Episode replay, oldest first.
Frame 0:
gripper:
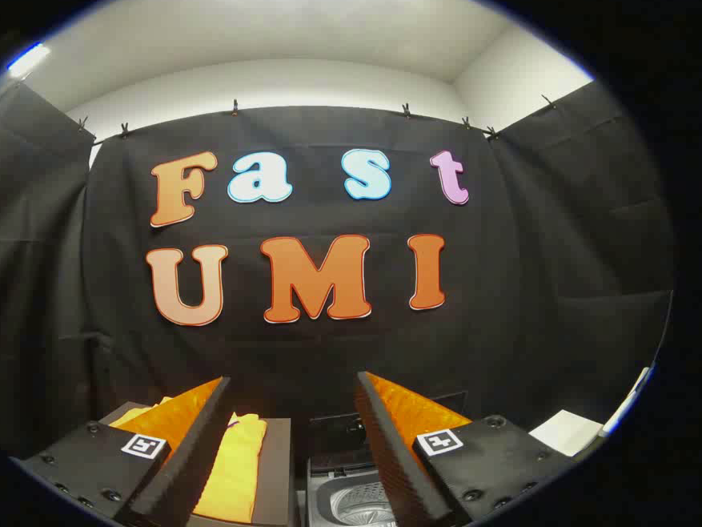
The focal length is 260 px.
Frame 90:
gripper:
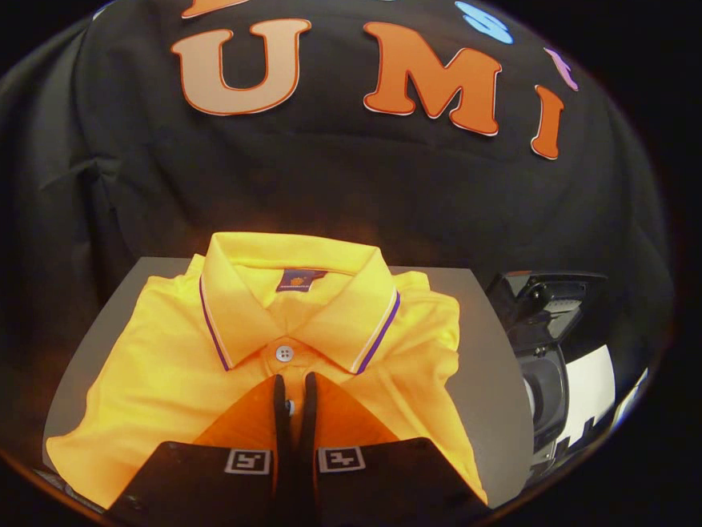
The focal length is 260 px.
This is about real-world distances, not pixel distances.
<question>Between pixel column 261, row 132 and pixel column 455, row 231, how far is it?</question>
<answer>Estimated: 58.7 centimeters.</answer>
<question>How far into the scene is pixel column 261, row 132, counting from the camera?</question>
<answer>45.8 centimeters or so.</answer>
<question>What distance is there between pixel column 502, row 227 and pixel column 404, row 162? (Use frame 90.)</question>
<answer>Approximately 43.1 centimeters.</answer>
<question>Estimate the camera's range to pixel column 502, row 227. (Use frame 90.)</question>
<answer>Looks like 73.1 centimeters.</answer>
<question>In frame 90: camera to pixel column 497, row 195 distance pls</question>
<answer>About 64.9 centimeters.</answer>
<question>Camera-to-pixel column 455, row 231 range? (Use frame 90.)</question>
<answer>71.0 centimeters.</answer>
